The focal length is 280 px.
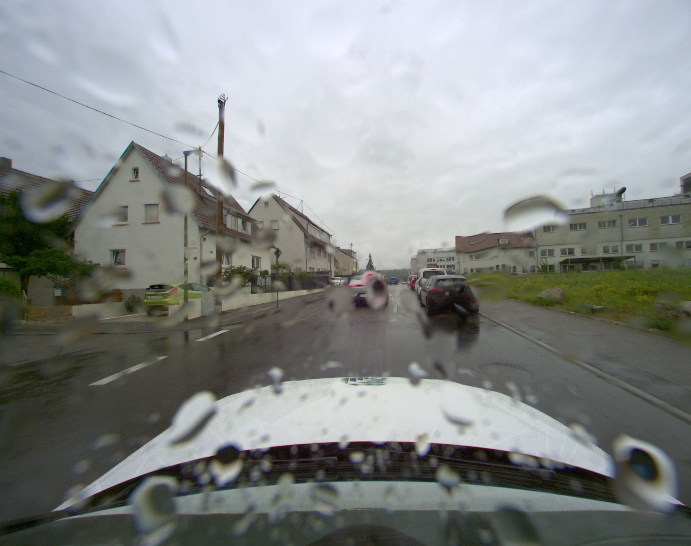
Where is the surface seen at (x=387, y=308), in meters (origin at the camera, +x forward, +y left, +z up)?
(12.22, -1.84, -1.54)

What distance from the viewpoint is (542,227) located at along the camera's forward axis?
55950mm

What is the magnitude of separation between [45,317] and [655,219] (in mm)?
80178

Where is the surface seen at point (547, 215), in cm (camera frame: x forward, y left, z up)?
(5791, -4321, 1211)

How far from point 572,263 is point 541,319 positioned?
54855 mm

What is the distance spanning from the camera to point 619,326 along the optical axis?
6169 millimetres

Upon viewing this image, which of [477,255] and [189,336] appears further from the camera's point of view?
[477,255]

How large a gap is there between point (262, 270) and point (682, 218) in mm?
72072

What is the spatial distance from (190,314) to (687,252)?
76188 mm

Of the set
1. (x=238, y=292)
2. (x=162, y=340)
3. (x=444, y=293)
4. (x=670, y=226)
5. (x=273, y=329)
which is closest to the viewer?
(x=273, y=329)

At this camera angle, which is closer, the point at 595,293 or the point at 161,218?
the point at 595,293

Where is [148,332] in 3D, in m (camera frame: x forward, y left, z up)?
(9.24, 6.22, -1.85)

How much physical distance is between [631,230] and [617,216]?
347cm

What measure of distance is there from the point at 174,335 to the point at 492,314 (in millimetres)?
11257

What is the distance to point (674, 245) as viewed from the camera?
47797 millimetres

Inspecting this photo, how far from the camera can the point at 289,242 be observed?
35321mm

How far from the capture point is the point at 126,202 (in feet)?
59.8

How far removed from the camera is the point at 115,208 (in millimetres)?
18441

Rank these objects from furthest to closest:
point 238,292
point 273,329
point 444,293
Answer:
1. point 238,292
2. point 444,293
3. point 273,329

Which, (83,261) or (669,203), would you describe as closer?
(83,261)

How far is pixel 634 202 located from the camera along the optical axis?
52225 mm

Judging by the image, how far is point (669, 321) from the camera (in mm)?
5406

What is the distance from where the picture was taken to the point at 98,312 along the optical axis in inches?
638
